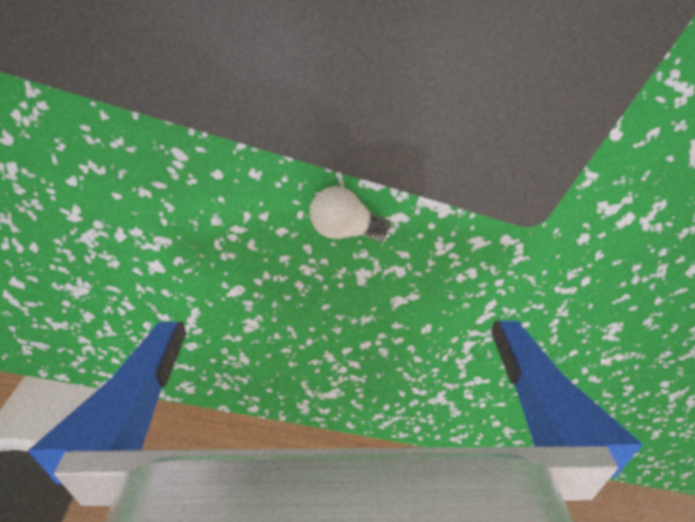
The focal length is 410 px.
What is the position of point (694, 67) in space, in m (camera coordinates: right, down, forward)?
(0.141, -0.078, 0.167)

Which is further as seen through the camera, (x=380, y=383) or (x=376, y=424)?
(x=376, y=424)

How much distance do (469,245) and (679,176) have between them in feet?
0.334

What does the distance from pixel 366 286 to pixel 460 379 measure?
0.366 ft

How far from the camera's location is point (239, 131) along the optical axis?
179mm

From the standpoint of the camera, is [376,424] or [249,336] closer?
[249,336]

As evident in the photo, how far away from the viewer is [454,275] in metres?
0.233

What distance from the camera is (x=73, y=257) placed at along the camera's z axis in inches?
8.78

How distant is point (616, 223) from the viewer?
0.212 metres

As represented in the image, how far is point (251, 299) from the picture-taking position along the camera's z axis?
0.243 metres

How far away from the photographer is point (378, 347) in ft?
0.885

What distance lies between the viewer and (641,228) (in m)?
0.215

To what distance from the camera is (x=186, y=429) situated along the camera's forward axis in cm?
194.9

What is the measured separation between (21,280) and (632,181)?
327mm

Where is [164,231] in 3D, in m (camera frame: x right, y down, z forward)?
(-0.095, -0.015, 0.213)

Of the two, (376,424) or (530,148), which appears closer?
(530,148)

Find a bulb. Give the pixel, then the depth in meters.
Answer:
(346, 216), 0.183 meters

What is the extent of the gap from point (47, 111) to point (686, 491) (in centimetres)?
58.8
